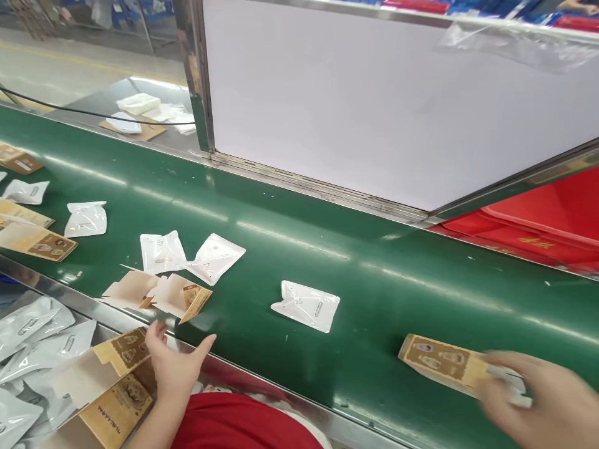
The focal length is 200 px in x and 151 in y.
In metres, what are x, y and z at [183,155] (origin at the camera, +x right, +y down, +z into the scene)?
(-0.426, -0.349, 0.653)

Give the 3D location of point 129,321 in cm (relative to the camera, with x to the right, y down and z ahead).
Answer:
(-35.8, 28.4, 33.4)

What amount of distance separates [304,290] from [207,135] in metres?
0.649

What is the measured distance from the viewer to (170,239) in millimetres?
443

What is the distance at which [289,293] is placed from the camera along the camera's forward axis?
1.498ft

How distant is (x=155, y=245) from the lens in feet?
1.375

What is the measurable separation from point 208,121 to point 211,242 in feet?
1.530

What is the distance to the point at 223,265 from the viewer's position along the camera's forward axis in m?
0.453

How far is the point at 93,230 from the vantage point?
1.319 feet

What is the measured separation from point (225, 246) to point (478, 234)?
0.793m

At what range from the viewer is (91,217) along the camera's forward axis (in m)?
0.405

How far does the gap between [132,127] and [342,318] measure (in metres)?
1.085

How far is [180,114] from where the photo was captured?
2.567ft

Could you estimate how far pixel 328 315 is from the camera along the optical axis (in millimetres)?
487

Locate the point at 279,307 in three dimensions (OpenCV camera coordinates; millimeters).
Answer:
(-46, 247, 442)

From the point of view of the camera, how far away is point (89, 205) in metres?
0.410
